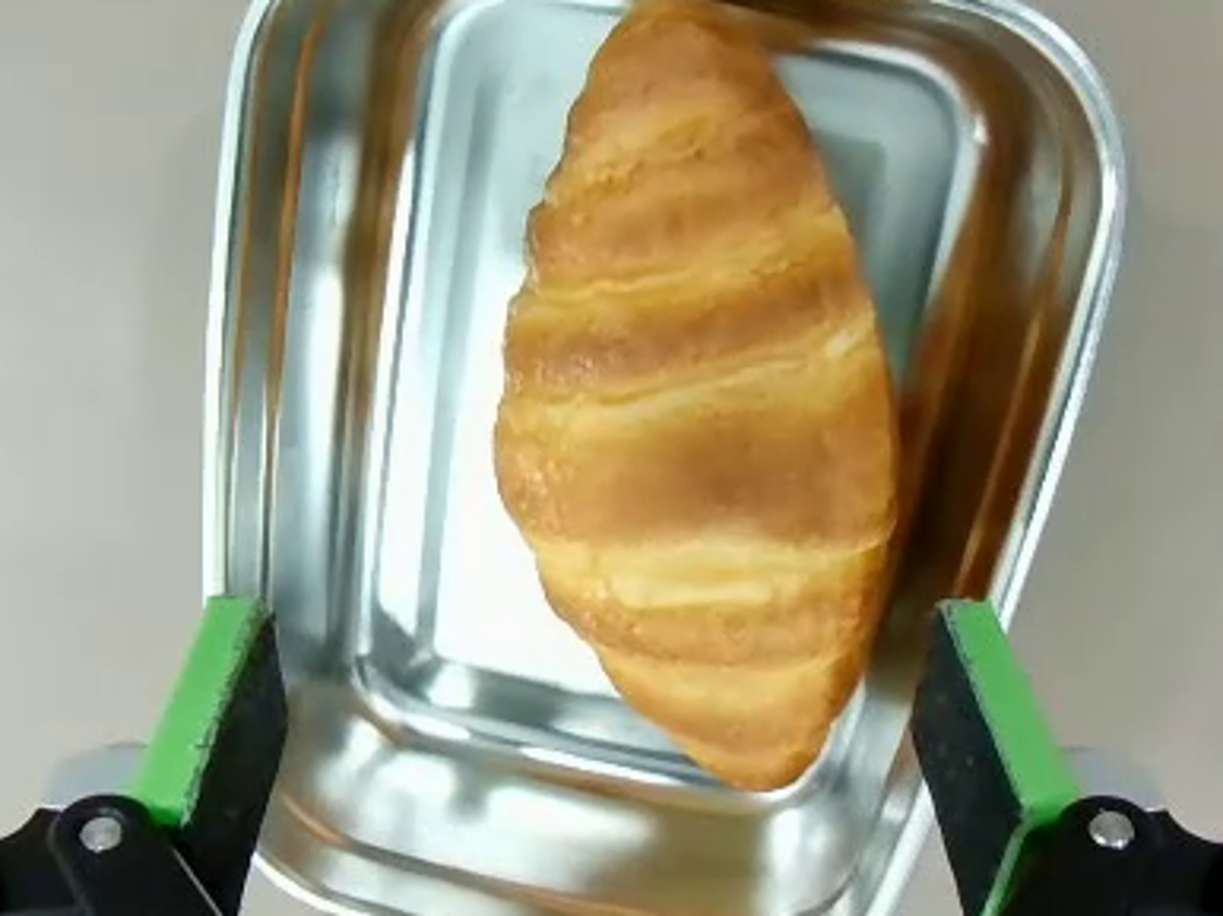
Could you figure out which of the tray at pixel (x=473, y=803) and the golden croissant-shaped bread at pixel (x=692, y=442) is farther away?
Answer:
The tray.
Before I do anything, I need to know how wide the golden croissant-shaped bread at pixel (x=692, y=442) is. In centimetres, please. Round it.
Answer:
6 cm.
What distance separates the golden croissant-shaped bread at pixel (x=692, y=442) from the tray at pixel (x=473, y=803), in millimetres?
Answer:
110 mm.
